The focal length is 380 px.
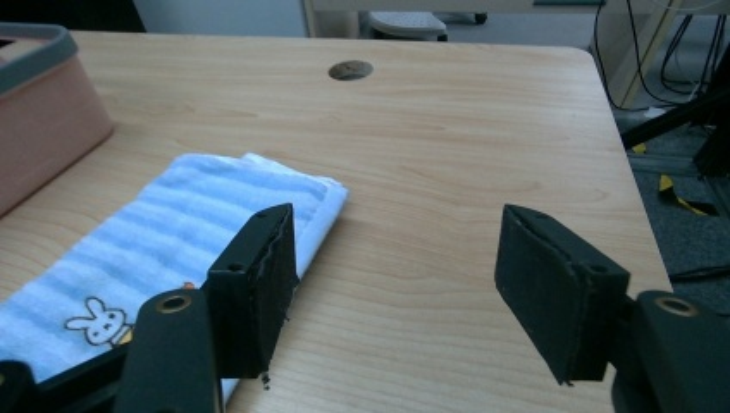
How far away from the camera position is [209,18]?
1456mm

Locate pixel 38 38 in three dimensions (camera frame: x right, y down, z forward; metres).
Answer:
(-0.283, -0.146, 0.324)

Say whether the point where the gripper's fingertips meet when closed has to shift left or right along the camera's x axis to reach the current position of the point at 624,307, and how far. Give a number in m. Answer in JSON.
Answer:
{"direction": "right", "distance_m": 0.038}

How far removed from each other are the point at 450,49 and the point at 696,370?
0.43 metres

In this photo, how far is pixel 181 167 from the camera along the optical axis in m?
0.27

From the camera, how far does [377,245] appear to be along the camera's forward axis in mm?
233

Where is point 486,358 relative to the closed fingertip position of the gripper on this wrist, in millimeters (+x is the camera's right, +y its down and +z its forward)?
(50, 67, 66)

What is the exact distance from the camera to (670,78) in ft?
4.42

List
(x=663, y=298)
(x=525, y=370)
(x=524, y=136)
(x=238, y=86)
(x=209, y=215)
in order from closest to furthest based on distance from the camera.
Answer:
(x=663, y=298)
(x=525, y=370)
(x=209, y=215)
(x=524, y=136)
(x=238, y=86)

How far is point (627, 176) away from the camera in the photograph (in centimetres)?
26.0

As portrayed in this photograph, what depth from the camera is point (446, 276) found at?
0.699 feet

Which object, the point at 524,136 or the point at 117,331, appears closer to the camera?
the point at 117,331

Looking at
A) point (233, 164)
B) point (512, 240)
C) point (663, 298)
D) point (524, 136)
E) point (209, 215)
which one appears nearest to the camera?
point (663, 298)

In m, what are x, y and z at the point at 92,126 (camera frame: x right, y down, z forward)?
(-0.241, -0.071, 0.329)

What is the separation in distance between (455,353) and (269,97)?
0.30m

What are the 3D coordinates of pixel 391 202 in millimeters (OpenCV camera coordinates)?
(19, -3, 259)

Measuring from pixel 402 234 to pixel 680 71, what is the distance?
1627 millimetres

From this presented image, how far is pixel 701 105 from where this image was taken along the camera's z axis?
3.185ft

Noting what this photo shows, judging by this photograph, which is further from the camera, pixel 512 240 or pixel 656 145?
pixel 656 145

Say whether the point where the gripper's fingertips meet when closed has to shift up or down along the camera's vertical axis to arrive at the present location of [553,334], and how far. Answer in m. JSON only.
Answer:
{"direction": "down", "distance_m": 0.020}

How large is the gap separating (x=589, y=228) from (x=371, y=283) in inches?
5.50

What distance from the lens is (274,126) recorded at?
33.9 cm

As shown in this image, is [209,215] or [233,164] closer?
[209,215]

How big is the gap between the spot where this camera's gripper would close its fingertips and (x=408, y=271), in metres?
0.11

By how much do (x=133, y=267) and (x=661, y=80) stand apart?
172.9 centimetres

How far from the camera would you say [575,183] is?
0.26m

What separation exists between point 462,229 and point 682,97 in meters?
1.57
